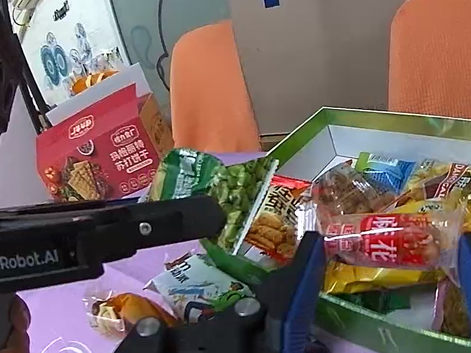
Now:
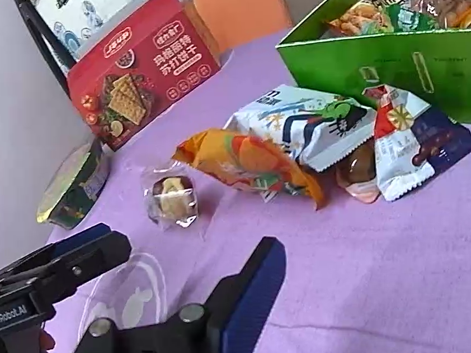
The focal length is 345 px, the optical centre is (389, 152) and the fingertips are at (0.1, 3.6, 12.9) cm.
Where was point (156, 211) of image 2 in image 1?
[94, 322]
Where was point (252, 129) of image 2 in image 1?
[164, 299]
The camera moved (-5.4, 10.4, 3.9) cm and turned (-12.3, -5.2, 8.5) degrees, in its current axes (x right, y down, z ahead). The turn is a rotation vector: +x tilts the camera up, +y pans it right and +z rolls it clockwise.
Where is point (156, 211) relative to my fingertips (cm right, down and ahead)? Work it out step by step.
Same point in image 1: (94, 322)
Lens distortion: too large to triangulate
Depth ≈ 21.8 cm
Right of the camera ≈ -17.9 cm
Down from the camera ≈ 4.5 cm
Offset = (right, down, depth) − fingertips = (-17.9, 4.5, 21.8) − (0.1, 3.6, 12.9) = (-18.0, 0.9, 8.9) cm
If I closed now, would that point be between the fingertips? no
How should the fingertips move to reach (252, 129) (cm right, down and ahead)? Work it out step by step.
Same point in image 1: (164, 299)
Lens distortion: too large to triangulate
Depth ≈ 20.8 cm
Right of the camera ≈ -8.7 cm
Down from the camera ≈ -1.5 cm
Offset = (right, down, depth) − fingertips = (-8.7, -1.5, 20.8) − (0.1, 3.6, 12.9) = (-8.8, -5.1, 7.9) cm
If I closed now, would that point be between the fingertips? no
